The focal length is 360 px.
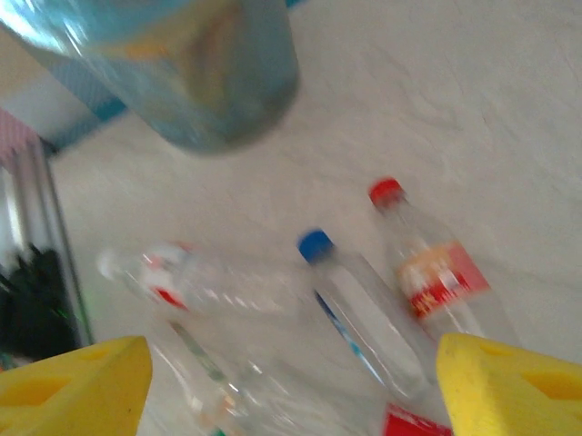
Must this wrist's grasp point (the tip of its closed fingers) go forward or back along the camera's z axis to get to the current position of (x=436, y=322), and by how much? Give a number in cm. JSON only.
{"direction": "forward", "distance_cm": 17.9}

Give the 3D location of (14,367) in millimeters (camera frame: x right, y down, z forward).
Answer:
(-293, 160, 381)

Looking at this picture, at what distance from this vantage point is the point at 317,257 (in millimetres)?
334

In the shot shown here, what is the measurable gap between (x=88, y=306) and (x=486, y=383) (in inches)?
17.35

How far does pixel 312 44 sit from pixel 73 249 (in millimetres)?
421

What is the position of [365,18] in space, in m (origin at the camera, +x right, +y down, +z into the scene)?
(0.109, -0.279, 0.492)

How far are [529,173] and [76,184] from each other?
0.555 m

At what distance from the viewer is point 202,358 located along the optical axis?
13.91 inches

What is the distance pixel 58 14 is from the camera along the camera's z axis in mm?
262

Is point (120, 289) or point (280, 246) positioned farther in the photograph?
point (120, 289)

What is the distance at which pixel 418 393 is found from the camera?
29.8 cm

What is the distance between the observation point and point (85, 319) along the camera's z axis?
16.00 inches

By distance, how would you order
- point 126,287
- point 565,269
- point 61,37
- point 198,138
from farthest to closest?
point 198,138, point 126,287, point 565,269, point 61,37

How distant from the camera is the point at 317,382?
31.9cm

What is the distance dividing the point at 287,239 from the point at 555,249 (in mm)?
249

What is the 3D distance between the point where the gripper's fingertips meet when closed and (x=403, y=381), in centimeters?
20.4

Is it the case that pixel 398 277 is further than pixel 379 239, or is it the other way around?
pixel 379 239

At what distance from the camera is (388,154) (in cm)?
39.6

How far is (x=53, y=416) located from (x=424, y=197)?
36.1 centimetres

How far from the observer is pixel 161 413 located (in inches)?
13.43

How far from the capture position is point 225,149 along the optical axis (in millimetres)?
457

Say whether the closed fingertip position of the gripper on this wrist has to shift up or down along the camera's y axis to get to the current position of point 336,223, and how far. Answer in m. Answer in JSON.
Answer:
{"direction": "up", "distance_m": 0.030}

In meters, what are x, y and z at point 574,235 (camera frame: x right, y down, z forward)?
(0.258, 0.015, 0.317)

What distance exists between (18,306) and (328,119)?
396 millimetres

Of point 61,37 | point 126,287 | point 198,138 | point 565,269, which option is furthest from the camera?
point 198,138

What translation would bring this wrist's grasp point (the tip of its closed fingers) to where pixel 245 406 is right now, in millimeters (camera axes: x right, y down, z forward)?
(-40, 137, 233)

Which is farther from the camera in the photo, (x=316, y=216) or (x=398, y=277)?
(x=316, y=216)
